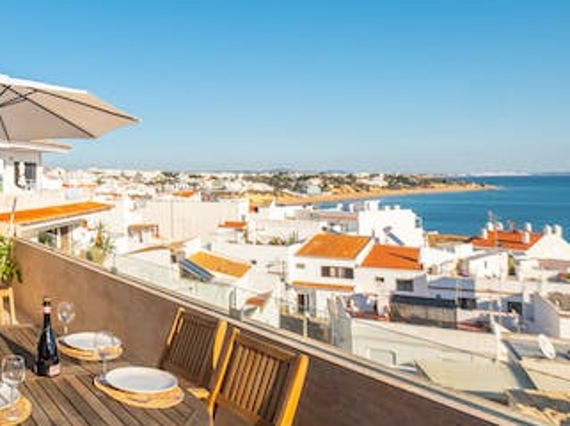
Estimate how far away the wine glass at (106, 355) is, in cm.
328.4
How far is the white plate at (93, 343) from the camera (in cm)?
348.1
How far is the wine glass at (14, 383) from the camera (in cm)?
254.7
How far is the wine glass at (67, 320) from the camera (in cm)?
341.0
